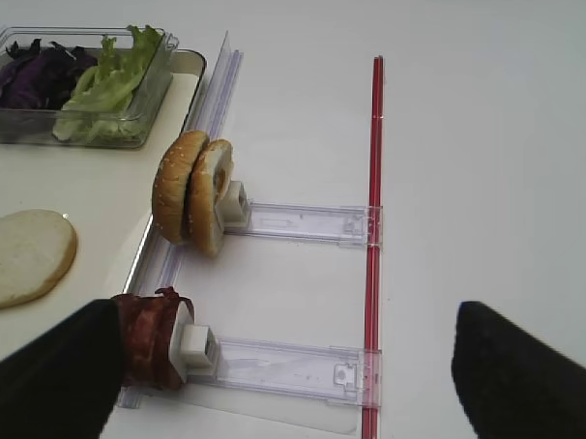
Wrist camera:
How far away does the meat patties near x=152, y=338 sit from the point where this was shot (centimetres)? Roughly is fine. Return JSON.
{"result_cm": 26}
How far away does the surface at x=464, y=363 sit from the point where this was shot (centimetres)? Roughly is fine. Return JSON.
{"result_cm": 11}
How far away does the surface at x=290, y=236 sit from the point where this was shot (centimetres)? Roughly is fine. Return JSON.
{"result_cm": 36}
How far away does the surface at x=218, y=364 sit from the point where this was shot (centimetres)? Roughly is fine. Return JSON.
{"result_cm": 30}
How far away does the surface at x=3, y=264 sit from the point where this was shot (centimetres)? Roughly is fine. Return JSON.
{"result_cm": 34}
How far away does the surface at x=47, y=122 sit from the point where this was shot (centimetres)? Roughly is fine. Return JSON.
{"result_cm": 41}
